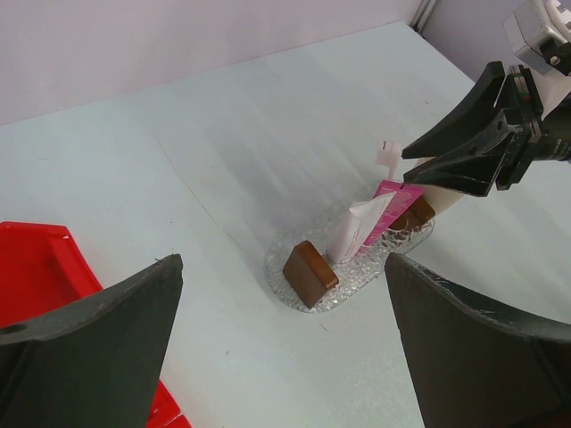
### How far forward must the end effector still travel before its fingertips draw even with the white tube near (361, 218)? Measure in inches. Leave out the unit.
5

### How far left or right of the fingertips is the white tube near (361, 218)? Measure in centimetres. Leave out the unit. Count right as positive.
7

